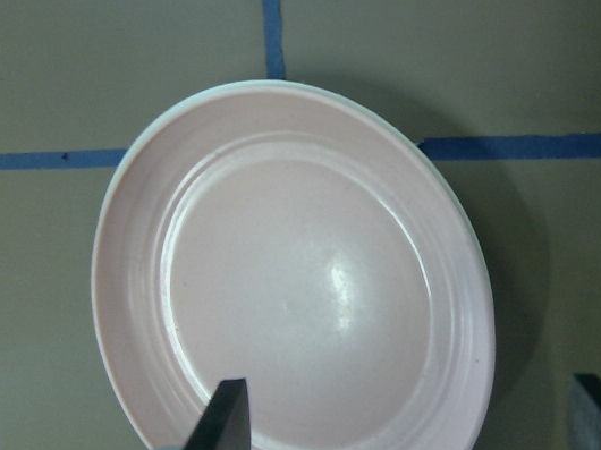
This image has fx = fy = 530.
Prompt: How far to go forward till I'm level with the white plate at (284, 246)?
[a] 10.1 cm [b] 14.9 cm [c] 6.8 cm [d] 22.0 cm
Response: a

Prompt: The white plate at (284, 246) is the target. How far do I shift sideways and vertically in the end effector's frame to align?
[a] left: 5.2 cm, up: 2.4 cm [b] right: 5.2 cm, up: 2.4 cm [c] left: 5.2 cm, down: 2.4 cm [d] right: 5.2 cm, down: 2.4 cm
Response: a

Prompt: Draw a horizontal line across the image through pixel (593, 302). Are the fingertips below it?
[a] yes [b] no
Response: a

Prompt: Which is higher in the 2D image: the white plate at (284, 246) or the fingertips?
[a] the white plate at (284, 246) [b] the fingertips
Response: a

